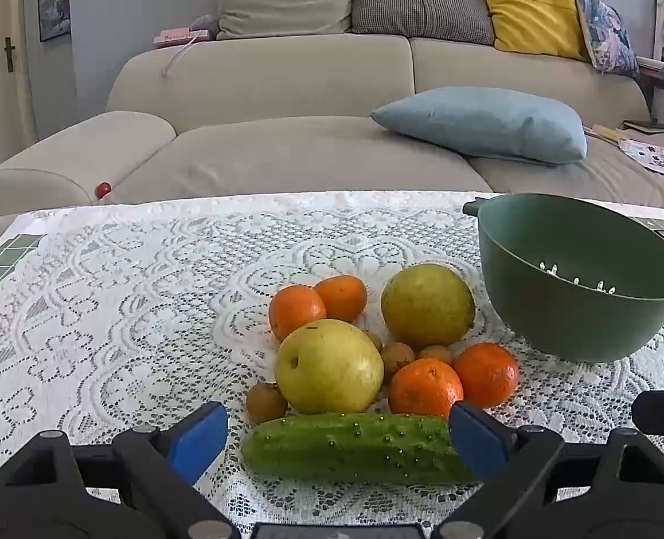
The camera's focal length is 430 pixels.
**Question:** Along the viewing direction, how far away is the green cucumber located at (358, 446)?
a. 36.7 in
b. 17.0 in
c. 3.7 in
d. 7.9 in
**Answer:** d.

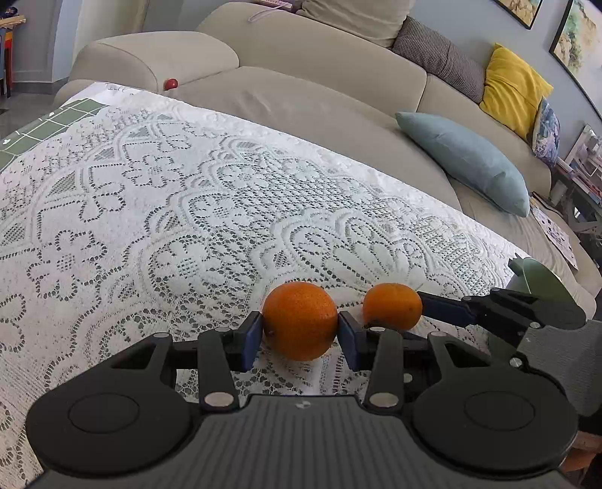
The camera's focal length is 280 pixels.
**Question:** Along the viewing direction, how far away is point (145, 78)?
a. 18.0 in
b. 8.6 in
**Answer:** a.

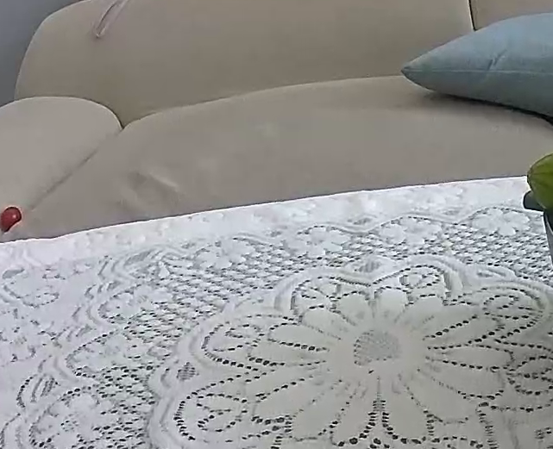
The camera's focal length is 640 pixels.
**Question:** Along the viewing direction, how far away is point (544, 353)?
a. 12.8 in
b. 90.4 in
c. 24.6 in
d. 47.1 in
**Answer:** a.

